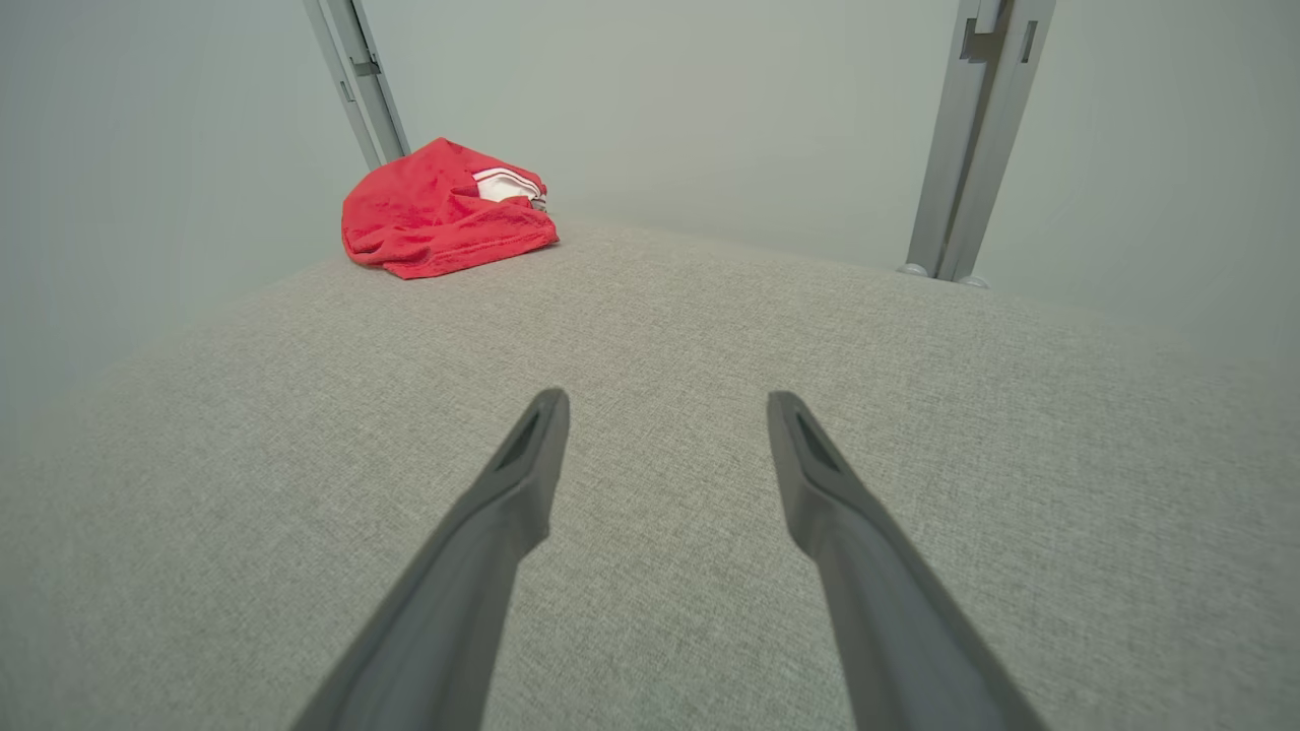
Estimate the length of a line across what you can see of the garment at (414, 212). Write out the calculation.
Physical size ≈ 20.0 cm
Endpoints: (342, 231), (540, 180)
Size in the image = sqrt((540 - 342)^2 + (231 - 180)^2) = 204 px
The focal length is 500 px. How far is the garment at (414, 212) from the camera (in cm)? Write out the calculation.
Depth = focal length * physical size / size in the image = 500 * 20.0 / 204 = 49.0 cm
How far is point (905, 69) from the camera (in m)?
0.521
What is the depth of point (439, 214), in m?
0.479
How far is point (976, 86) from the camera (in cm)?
49.9
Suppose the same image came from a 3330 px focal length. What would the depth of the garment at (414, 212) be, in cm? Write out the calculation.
Depth = focal length * physical size / size in the image = 3330 * 20.0 / 204 = 326.5 cm
